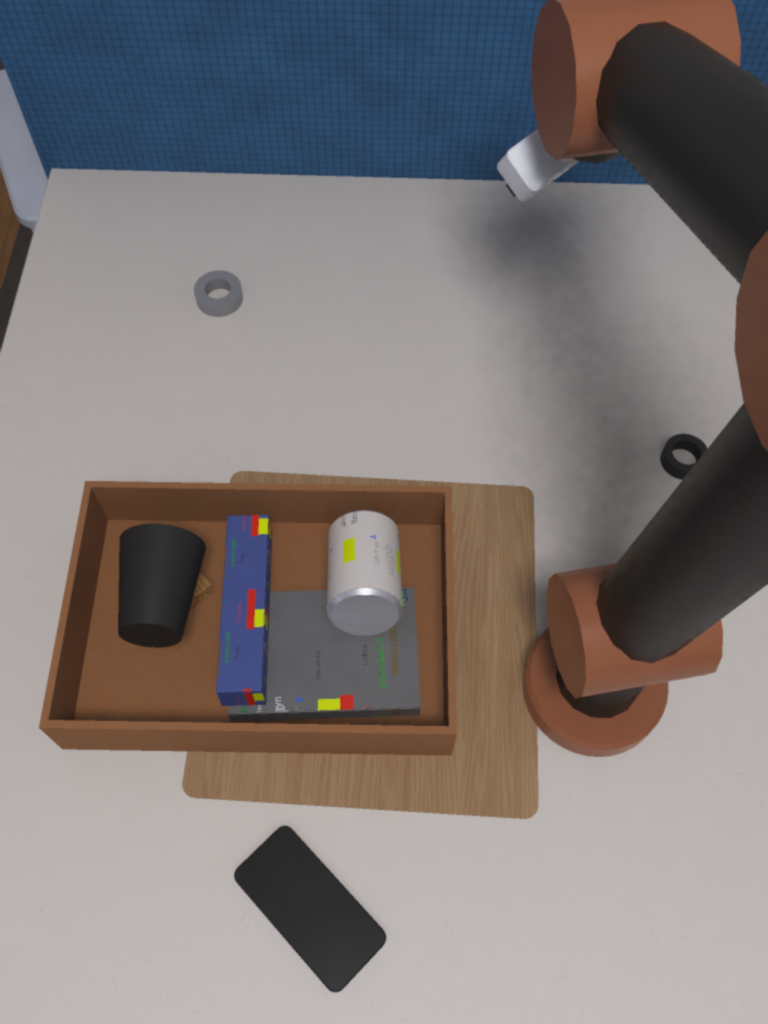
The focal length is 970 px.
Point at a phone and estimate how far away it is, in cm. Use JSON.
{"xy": [310, 908], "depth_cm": 87.1}
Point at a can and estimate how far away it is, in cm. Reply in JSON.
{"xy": [364, 573], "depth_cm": 93.1}
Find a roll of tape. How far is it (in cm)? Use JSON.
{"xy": [683, 444], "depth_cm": 110.8}
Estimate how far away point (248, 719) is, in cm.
95.2
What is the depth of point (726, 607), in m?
0.631
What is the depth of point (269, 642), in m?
0.970
